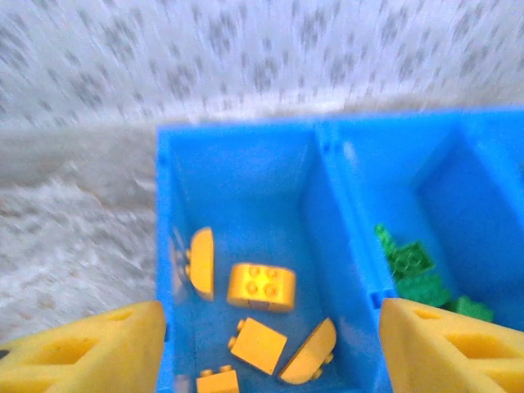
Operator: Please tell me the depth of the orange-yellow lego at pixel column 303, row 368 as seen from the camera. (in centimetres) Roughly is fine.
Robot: 26
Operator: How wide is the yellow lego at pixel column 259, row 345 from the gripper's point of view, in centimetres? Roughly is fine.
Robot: 4
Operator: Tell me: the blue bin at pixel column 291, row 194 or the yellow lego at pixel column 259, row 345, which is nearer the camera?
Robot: yellow lego
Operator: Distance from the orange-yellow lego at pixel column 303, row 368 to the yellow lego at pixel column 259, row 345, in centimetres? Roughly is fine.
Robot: 4
